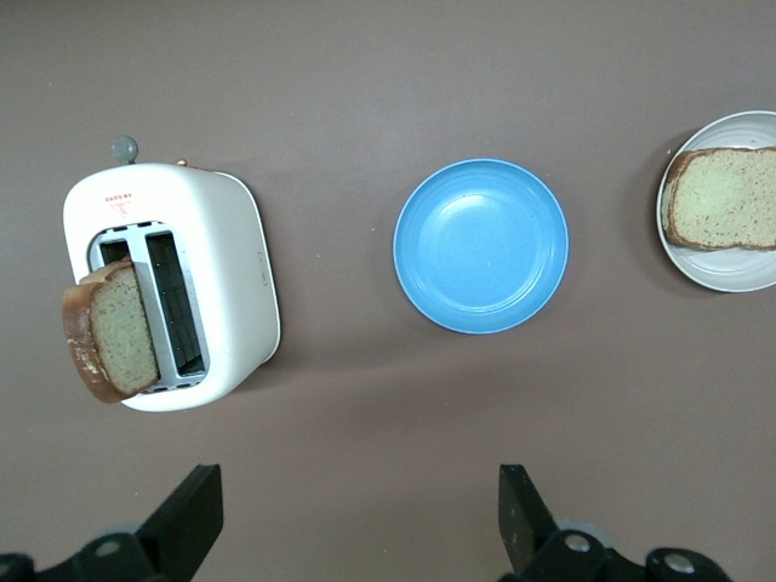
Is 'go right' good advice for getting the gripper to the toaster, judging by the camera view? Answer in JSON. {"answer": "no"}
Would a person facing the camera need to reach to their left to get the toaster? Answer in JSON. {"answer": "no"}
